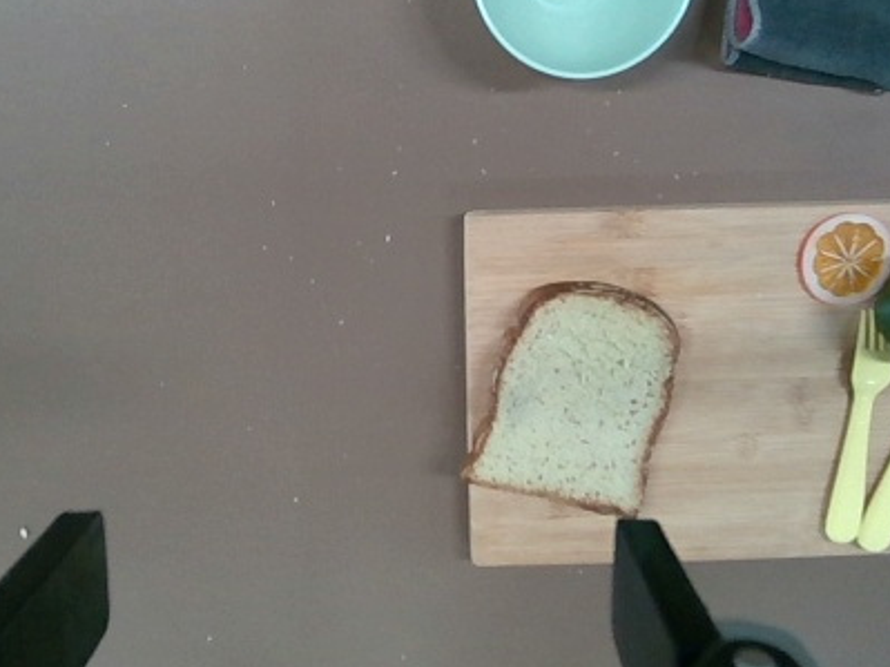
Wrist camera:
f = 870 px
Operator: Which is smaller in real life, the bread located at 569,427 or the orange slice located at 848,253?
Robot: orange slice
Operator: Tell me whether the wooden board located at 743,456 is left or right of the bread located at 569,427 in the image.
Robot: right
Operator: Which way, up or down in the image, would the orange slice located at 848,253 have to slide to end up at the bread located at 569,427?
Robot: down
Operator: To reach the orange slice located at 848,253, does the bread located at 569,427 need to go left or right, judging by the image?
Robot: right
